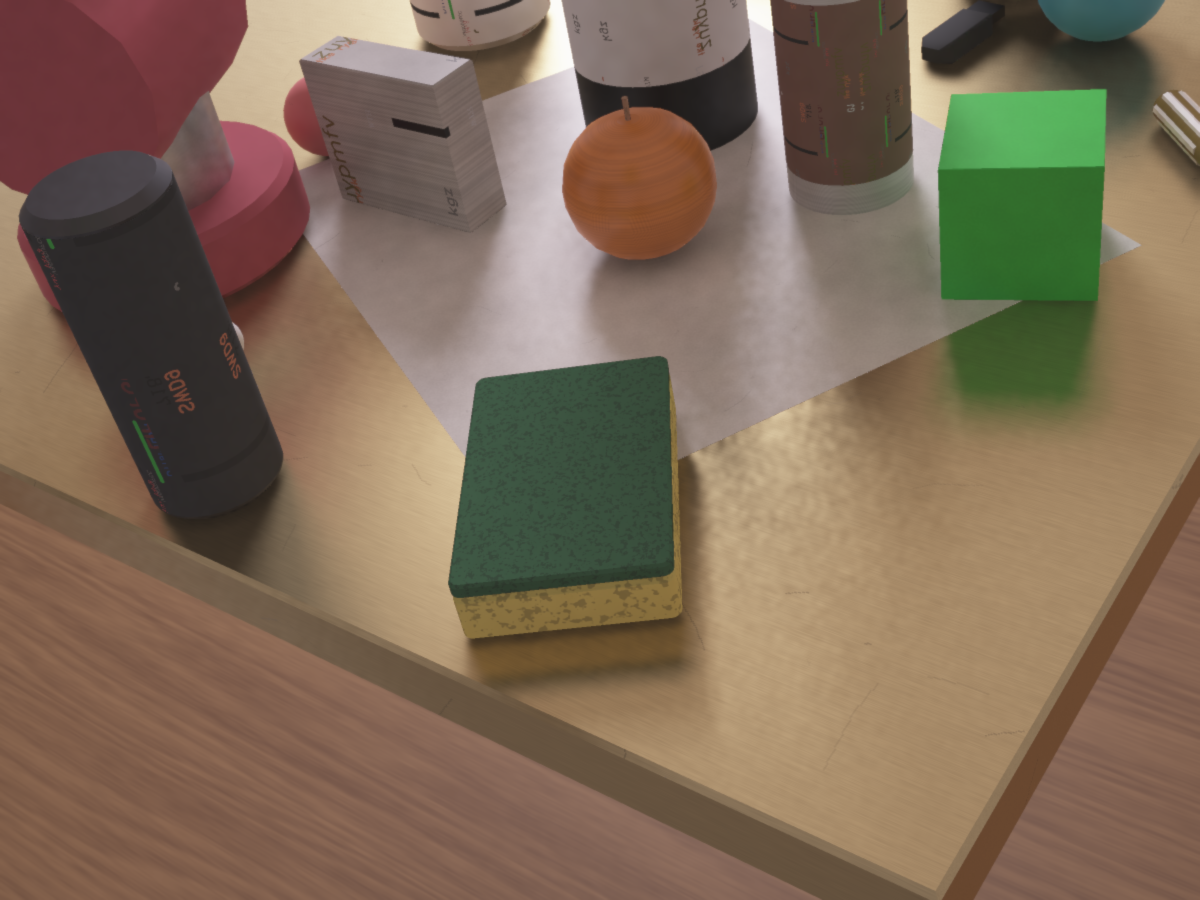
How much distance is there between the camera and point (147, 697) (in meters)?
1.638

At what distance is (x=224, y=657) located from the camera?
1.666 metres

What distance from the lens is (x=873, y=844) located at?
0.410 metres

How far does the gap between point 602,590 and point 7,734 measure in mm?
1350

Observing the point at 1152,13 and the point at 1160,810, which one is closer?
the point at 1152,13

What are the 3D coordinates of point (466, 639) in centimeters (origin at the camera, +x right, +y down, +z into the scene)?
(-4.5, 6.3, 49.7)

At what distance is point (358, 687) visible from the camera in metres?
1.596

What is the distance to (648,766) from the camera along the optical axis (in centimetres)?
44.5

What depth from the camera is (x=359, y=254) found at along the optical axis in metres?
0.704

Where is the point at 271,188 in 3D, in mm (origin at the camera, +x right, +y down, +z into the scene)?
(-154, -122, 696)

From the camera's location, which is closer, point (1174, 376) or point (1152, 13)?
point (1174, 376)

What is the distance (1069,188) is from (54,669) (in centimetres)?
143.9

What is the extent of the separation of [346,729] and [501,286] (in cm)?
98.8

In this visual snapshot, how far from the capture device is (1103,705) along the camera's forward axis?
1414 millimetres

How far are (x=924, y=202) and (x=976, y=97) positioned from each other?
67mm

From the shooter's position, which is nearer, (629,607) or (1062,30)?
(629,607)

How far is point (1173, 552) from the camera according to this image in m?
1.548
